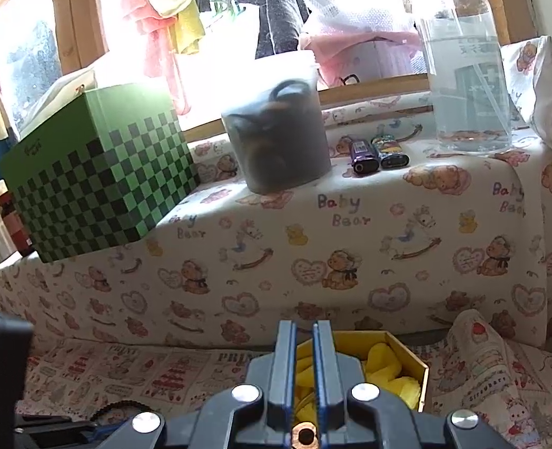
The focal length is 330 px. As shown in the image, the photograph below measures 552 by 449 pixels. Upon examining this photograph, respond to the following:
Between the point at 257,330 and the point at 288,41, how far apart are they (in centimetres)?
48.4

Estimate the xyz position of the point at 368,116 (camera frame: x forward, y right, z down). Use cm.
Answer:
(30.4, 9.2, -11.0)

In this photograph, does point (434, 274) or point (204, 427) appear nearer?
point (204, 427)

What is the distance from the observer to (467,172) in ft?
0.647

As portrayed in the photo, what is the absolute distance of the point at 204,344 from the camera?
1.085 ft

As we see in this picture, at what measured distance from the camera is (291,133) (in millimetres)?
239

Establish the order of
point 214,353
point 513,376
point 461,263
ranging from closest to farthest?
point 513,376 < point 461,263 < point 214,353

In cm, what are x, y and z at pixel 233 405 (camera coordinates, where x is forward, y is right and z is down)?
(7.1, -1.1, 4.5)

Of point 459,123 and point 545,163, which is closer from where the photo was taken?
point 545,163

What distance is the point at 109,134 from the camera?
22.9 cm

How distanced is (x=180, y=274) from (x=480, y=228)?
25.8 centimetres

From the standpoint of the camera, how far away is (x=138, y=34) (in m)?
0.604

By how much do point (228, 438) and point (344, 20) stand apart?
423mm

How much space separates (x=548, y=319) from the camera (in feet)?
0.736

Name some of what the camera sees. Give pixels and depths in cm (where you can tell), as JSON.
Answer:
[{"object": "clear pump bottle", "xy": [463, 65]}, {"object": "bear-print cushioned ledge", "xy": [357, 250], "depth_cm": 24.0}, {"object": "green checkered box", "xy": [95, 176], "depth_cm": 23.2}, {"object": "dark jar", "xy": [277, 134], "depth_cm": 23.8}, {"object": "copper ring", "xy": [306, 439]}]

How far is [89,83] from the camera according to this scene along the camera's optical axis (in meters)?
0.233

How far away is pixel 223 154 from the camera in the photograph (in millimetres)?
351

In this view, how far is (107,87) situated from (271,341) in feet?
0.912
